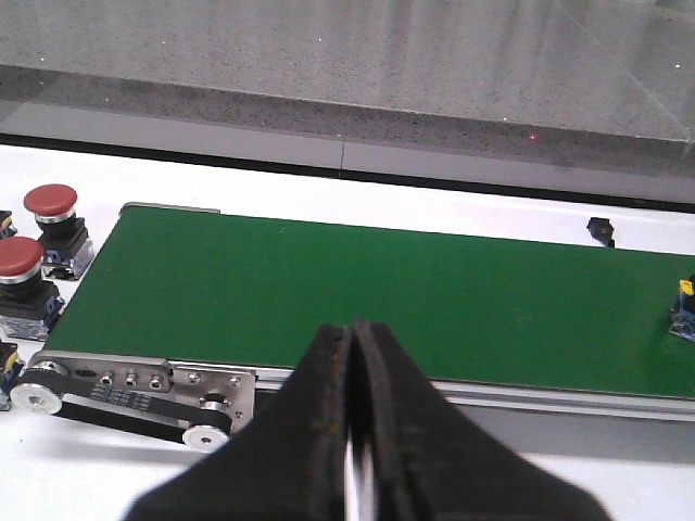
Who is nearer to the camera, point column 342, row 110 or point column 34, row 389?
Point column 34, row 389 is closer to the camera.

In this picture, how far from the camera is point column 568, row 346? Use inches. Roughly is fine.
Approximately 14 inches.

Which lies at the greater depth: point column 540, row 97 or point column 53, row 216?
Point column 540, row 97 is deeper.

